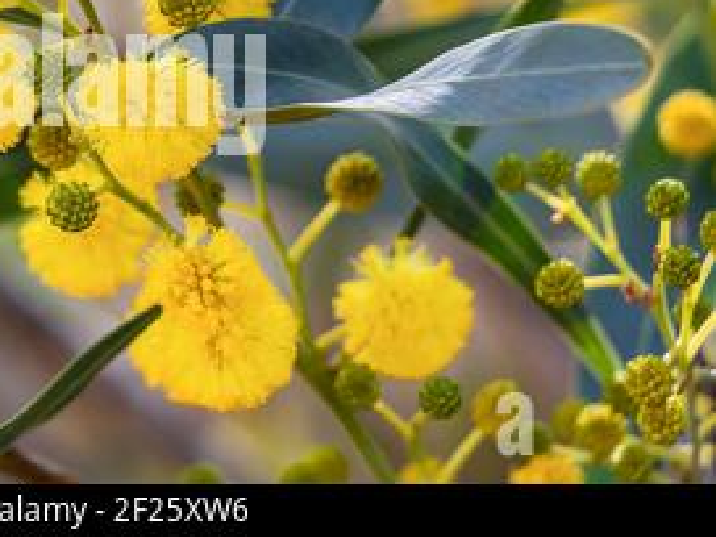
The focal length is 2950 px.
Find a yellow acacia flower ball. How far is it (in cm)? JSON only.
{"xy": [214, 325], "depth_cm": 21.8}
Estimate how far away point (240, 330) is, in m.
0.218
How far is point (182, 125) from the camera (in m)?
0.209
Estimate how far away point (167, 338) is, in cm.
22.3
